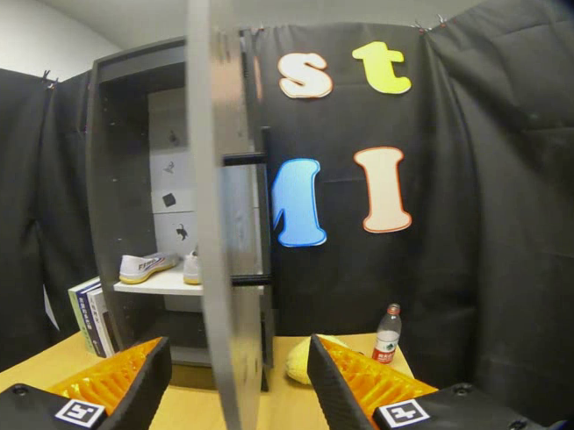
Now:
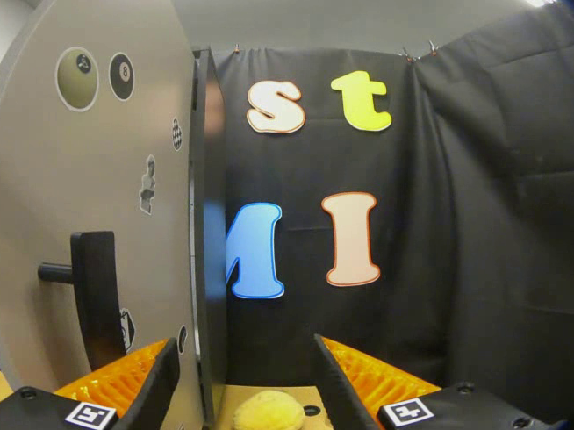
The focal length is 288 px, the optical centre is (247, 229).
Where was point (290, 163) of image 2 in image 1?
[322, 124]
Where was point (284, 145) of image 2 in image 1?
[316, 108]
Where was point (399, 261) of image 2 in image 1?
[428, 209]
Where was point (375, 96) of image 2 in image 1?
[393, 64]
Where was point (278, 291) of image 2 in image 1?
[321, 238]
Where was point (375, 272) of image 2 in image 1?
[406, 219]
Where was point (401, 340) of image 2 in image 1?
[434, 286]
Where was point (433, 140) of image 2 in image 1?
[450, 101]
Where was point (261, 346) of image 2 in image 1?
[307, 292]
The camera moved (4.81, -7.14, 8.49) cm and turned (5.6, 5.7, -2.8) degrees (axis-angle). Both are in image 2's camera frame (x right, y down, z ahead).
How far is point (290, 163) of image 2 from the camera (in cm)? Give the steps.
Same point in image 1: (322, 124)
Lens distortion: too large to triangulate
Depth by eye ≈ 80.1 cm
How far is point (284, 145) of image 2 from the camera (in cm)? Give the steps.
Same point in image 1: (316, 108)
Lens distortion: too large to triangulate
Depth by eye ≈ 80.4 cm
